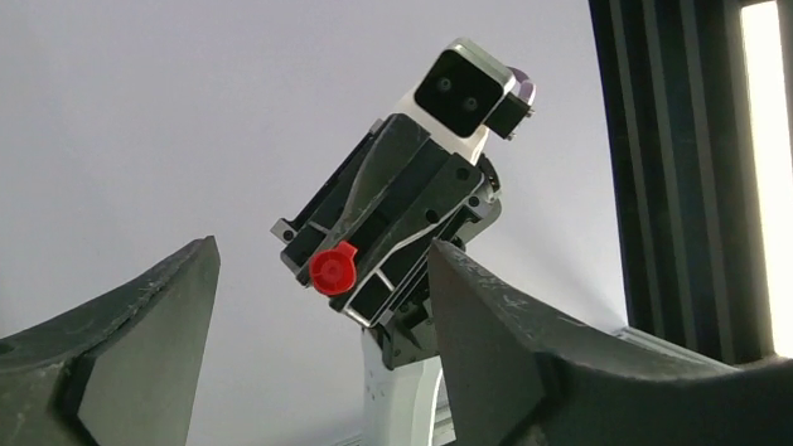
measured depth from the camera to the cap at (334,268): 21.3 centimeters
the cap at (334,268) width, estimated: 1.8 centimeters
